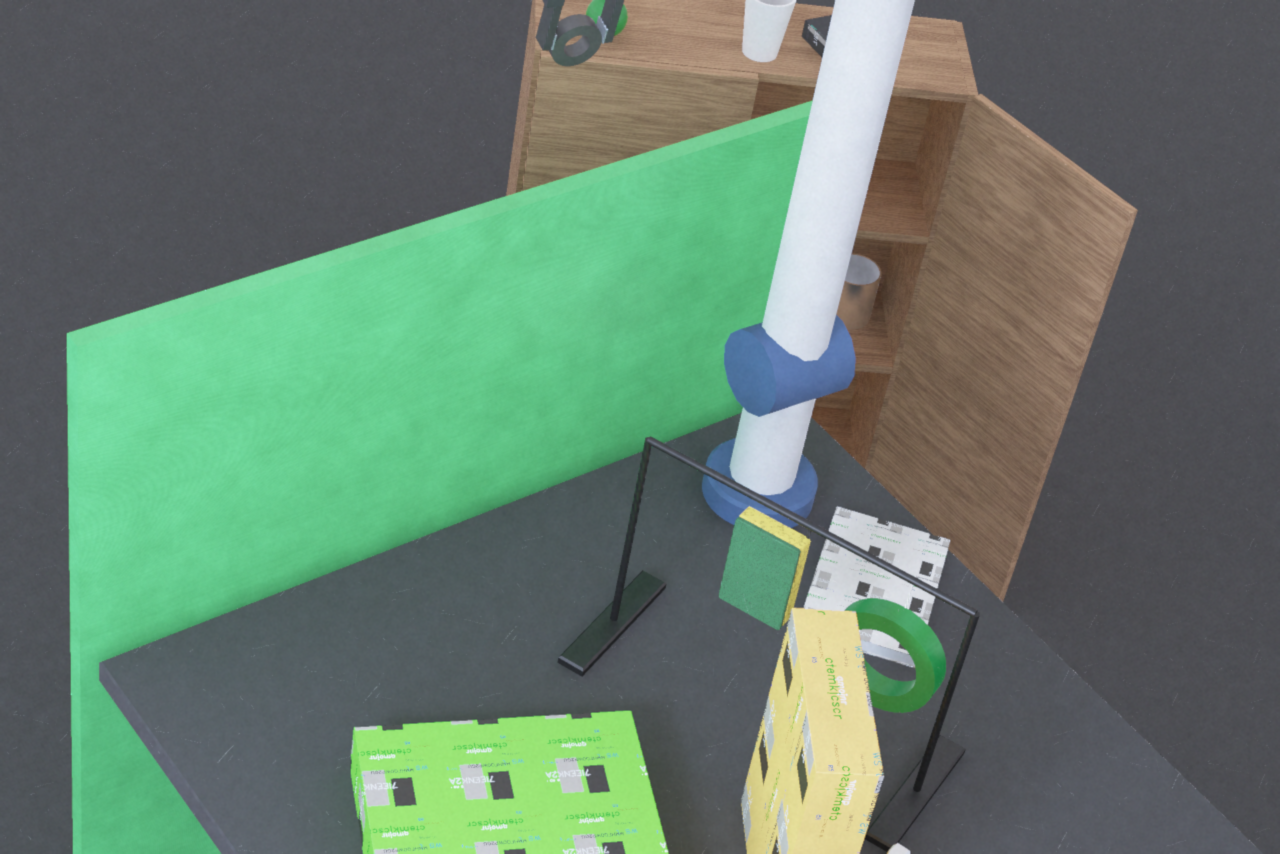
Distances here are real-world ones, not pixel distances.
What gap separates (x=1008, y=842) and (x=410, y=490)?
0.705 meters

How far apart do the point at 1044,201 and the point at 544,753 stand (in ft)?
4.402

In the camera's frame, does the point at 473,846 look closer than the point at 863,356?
Yes

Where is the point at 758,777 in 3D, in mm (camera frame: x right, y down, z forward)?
(111, 327, 2328)

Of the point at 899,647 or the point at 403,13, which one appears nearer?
the point at 899,647

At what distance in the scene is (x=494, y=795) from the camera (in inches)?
90.27

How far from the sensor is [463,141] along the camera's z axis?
4426 millimetres

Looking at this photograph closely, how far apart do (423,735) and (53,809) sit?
1.057m

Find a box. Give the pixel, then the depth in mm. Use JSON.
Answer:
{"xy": [814, 744], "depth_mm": 2110}

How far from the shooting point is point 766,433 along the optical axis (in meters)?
2.627

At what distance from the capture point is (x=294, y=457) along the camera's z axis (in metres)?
2.440

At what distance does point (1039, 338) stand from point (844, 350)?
934 mm

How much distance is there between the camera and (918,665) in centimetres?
231.0

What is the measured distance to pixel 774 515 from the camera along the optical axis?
2.670 metres

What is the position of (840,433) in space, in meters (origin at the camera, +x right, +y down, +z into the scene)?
(0.319, 0.010, 3.963)

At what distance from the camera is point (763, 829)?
7.510ft

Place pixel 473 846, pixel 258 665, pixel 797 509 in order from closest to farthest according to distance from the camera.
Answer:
1. pixel 473 846
2. pixel 258 665
3. pixel 797 509

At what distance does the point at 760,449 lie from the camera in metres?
2.644
